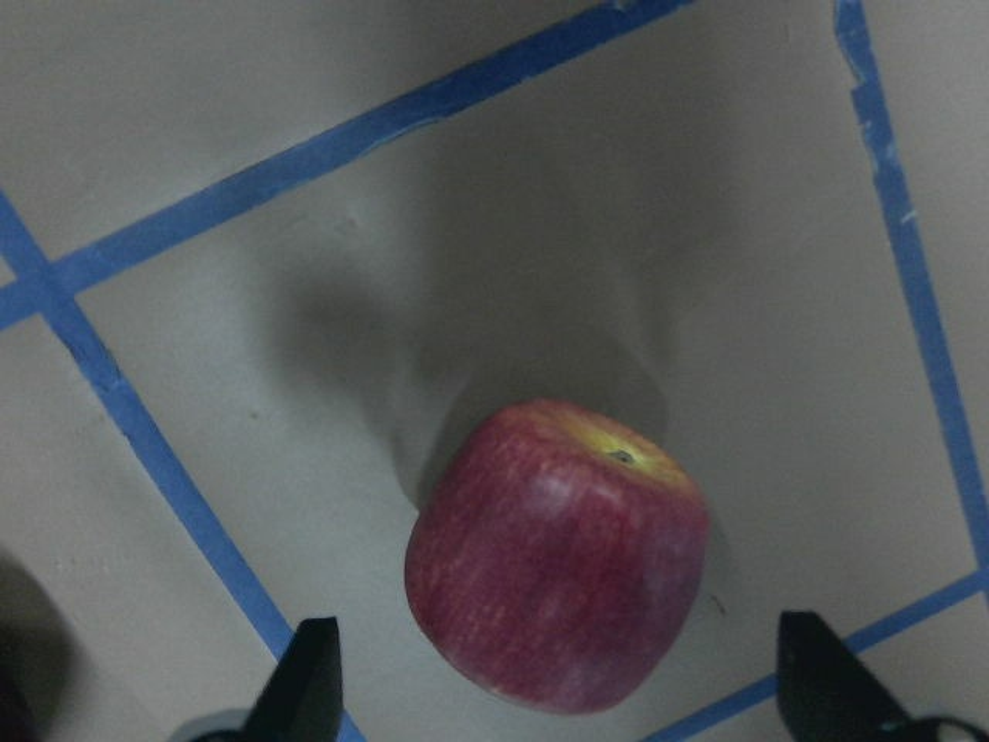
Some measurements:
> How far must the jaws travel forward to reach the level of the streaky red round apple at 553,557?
Along the tool axis, the streaky red round apple at 553,557 sits beyond the tool tip by 12 mm.
